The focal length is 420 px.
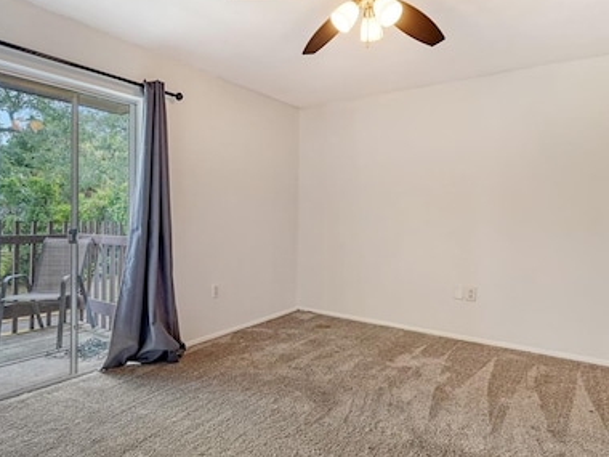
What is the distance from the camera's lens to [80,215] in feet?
9.51

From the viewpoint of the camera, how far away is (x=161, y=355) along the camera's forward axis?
122 inches

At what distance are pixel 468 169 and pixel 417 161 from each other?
482mm

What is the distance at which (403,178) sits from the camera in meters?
4.10

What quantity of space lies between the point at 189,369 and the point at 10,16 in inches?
97.1

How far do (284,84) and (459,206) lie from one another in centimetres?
195

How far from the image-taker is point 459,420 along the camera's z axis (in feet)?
7.69

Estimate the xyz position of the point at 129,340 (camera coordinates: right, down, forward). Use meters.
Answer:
(-1.24, 0.79, 3.01)

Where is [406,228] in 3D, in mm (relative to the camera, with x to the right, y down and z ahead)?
(986, -6, 4097)

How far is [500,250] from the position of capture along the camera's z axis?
11.9 feet

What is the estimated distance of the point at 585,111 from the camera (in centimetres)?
322

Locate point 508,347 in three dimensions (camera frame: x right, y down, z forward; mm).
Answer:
(1706, 985, 3571)

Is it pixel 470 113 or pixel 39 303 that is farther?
pixel 470 113

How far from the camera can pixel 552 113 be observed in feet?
11.0

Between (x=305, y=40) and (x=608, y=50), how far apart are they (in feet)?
7.24

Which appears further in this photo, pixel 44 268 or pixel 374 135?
pixel 374 135

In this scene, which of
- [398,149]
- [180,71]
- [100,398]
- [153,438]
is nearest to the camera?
[153,438]

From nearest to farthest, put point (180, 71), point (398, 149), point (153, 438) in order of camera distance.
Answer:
point (153, 438), point (180, 71), point (398, 149)

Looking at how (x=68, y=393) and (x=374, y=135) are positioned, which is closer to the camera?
(x=68, y=393)

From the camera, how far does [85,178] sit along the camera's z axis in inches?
114

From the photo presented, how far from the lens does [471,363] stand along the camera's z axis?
10.5ft

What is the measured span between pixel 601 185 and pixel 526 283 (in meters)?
0.94

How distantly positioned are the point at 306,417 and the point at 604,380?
6.90 feet
